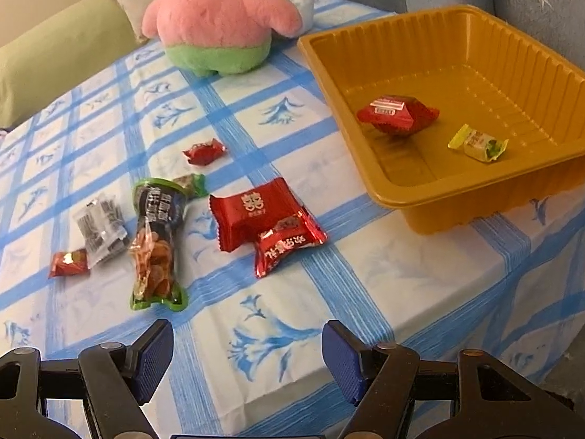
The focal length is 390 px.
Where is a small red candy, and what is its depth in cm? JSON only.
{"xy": [204, 151], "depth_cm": 37.5}
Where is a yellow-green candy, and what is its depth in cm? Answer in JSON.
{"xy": [479, 144], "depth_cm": 26.1}
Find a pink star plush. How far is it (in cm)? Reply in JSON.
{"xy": [214, 11], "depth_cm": 42.9}
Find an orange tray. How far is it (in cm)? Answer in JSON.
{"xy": [480, 206], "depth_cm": 21.9}
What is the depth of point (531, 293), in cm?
25.0
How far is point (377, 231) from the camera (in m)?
0.259
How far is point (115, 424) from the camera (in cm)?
6.1
